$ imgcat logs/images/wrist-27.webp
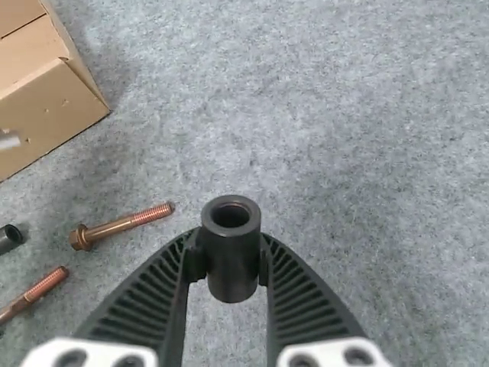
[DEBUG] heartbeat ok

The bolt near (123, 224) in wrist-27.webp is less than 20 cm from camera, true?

No

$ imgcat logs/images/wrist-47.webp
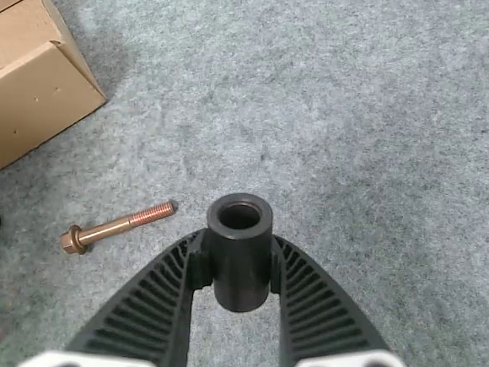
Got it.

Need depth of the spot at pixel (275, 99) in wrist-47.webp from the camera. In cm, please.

That's 28.5 cm.

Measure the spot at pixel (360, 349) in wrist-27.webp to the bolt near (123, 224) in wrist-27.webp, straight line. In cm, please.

It comes to 21.6 cm.

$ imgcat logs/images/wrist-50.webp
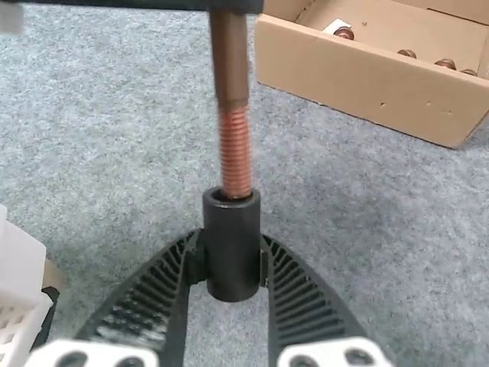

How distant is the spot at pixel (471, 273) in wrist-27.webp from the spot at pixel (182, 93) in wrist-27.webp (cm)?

I'd say 25.8 cm.

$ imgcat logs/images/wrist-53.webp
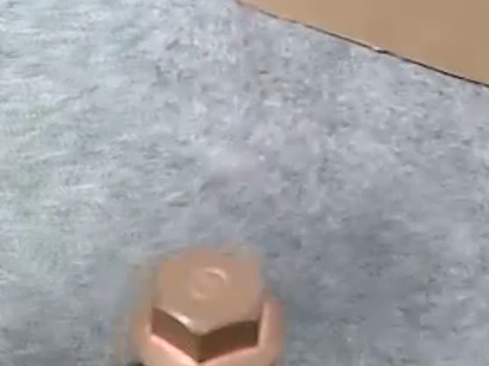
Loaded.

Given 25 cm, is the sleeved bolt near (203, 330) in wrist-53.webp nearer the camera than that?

Yes

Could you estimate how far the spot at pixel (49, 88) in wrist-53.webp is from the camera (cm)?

I'd estimate 30.3 cm.

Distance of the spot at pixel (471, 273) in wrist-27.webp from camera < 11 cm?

No

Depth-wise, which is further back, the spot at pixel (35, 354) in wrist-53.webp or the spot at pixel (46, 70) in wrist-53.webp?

The spot at pixel (46, 70) in wrist-53.webp is farther.

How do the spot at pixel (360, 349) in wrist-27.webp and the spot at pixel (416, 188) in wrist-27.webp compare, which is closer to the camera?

The spot at pixel (360, 349) in wrist-27.webp is closer to the camera.

